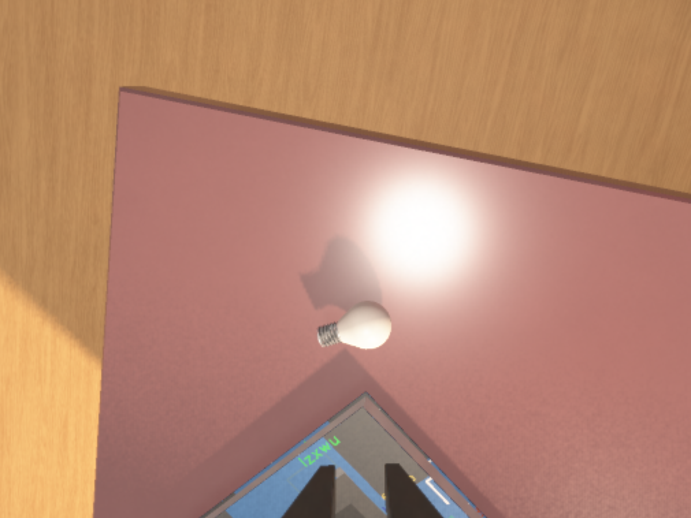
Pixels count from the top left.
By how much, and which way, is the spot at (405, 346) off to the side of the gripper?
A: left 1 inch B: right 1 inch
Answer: B
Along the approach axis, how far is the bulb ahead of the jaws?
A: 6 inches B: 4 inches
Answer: A
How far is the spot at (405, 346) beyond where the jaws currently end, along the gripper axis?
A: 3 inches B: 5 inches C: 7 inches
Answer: C
